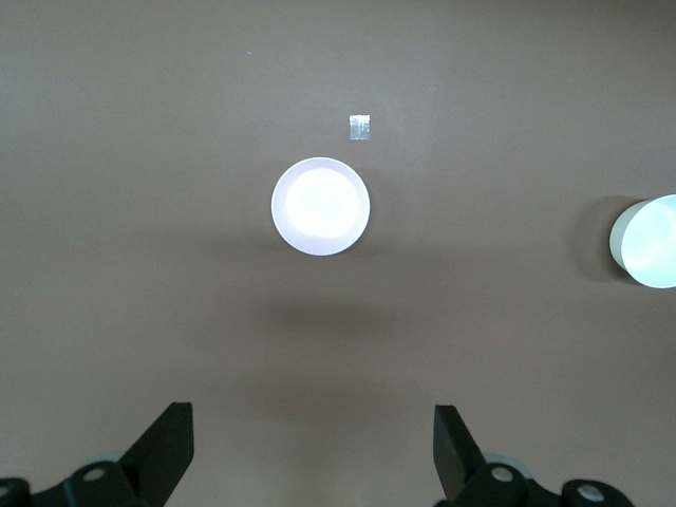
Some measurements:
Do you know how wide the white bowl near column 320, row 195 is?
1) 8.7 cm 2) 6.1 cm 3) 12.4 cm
3
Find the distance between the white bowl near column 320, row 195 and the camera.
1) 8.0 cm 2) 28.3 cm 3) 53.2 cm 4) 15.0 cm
3
